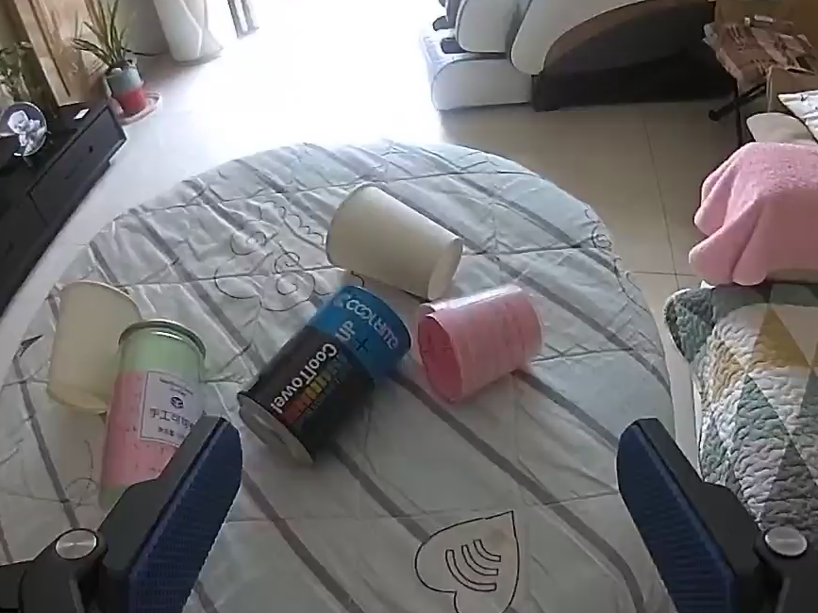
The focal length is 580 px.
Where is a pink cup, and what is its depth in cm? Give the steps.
Position in the image: (475, 338)
Edge pixels: (422, 358), (541, 325)
Apparent span = √((541 - 422)² + (358 - 325)²) = 123 px
Actual span ≈ 8.3 cm
Distance = focal length × actual span / apparent span = 580 × 8.3 / 123 = 39.1 cm
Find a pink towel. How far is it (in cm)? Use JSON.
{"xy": [779, 206], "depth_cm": 73.8}
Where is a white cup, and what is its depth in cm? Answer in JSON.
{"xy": [93, 312], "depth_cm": 39.9}
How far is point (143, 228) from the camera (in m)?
0.549
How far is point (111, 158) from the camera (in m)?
2.023
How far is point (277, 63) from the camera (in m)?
2.419
